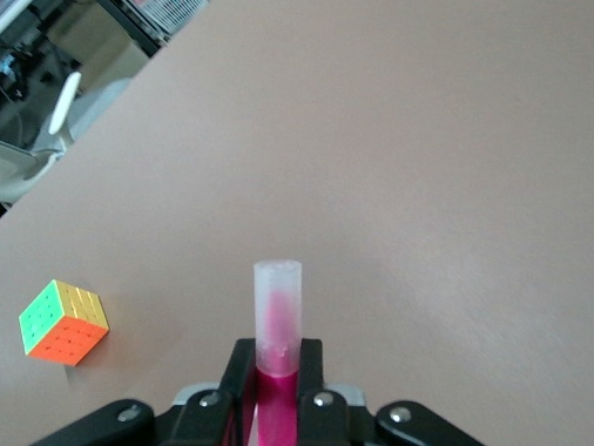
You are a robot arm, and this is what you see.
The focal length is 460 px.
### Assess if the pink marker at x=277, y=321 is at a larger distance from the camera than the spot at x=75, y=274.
Nope.

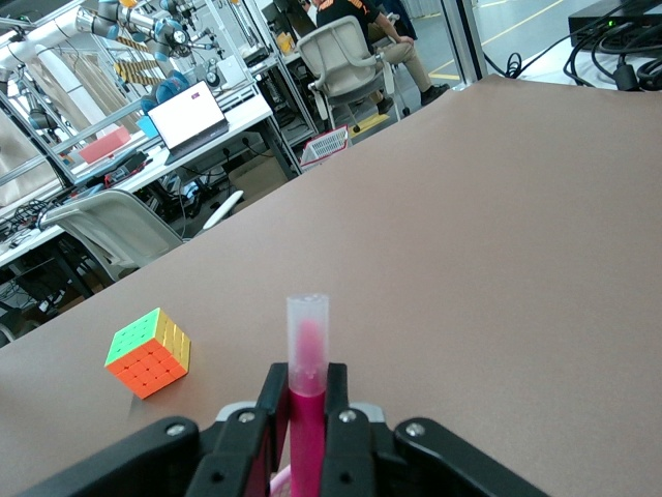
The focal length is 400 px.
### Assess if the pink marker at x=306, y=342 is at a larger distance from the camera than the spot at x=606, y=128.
Nope.

